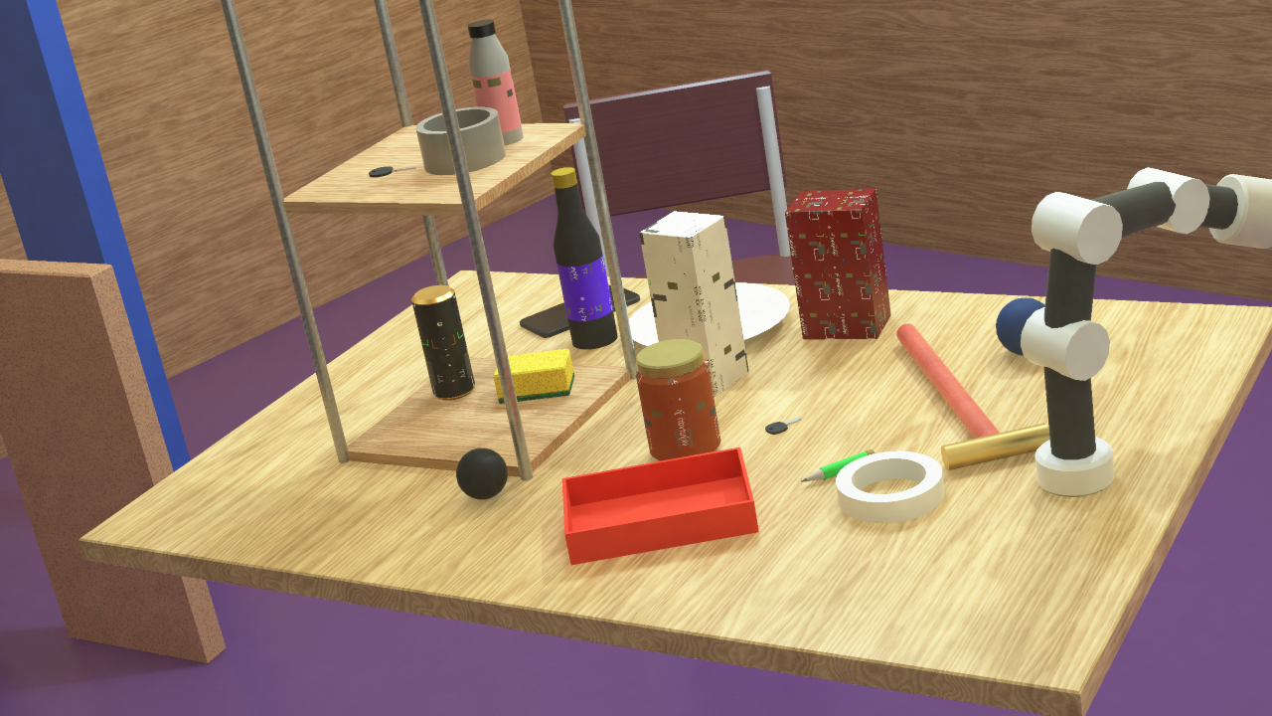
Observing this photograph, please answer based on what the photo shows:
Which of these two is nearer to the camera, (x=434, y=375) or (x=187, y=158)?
(x=434, y=375)

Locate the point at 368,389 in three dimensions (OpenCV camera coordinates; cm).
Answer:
(-34.4, 4.0, 238.8)

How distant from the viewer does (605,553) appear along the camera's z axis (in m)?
1.879

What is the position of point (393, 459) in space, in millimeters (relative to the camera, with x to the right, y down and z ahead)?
(-283, 118, 2164)

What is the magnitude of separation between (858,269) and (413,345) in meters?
0.630

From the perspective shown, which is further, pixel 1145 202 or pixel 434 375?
pixel 434 375

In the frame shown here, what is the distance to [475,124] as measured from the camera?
2.048m

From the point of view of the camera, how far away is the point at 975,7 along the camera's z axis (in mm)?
4589

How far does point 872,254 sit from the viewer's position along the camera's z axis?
2.241 m

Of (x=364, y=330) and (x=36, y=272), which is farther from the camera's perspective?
(x=364, y=330)

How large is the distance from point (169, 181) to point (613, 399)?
3.040 meters

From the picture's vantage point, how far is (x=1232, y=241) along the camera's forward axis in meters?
1.945

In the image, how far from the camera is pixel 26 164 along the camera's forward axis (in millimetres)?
3944

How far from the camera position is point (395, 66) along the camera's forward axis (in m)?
2.242

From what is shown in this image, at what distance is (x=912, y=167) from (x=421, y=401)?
2877 mm

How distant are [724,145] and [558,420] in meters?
1.690

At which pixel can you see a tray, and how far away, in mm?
(658, 506), 1959 mm

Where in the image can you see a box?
[839,264]

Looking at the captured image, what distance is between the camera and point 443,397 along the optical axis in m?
2.275
